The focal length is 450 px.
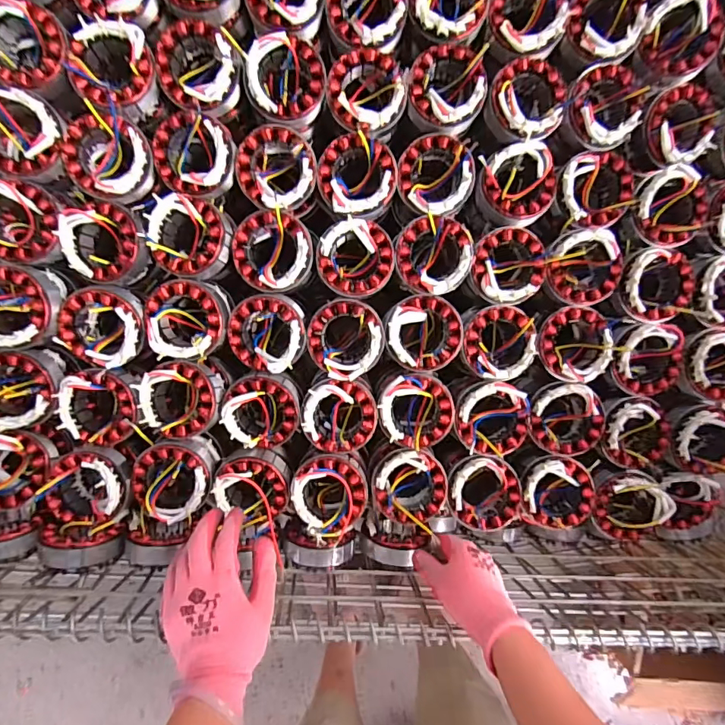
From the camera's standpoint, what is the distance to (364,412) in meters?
0.52

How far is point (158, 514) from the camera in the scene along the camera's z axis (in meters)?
0.49

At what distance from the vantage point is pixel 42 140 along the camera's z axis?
1.532 ft

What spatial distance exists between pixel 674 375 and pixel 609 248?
0.573 feet

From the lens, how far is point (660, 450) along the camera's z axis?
555 millimetres

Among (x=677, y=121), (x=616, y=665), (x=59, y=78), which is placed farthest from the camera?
(x=616, y=665)

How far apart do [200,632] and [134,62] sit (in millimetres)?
558

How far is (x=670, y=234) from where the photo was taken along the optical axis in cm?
54.3

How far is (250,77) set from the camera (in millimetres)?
486

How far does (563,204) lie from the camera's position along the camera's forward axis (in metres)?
0.54

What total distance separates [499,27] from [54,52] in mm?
473

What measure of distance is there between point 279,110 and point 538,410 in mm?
445

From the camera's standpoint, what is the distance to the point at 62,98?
48.9cm

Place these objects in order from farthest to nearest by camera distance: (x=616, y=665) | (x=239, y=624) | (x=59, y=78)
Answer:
(x=616, y=665) → (x=59, y=78) → (x=239, y=624)

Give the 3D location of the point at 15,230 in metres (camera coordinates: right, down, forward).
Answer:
(-0.397, -0.150, 0.516)

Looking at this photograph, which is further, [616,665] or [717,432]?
[616,665]

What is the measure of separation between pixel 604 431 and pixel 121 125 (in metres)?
0.64

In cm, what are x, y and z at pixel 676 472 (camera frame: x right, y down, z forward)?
(39.5, 13.9, 57.7)

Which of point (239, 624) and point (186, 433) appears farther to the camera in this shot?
point (186, 433)

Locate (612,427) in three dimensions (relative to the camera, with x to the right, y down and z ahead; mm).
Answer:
(297, 78, 546)

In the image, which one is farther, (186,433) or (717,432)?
(717,432)

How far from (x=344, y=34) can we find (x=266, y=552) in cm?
54.7

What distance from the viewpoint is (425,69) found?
0.51 metres
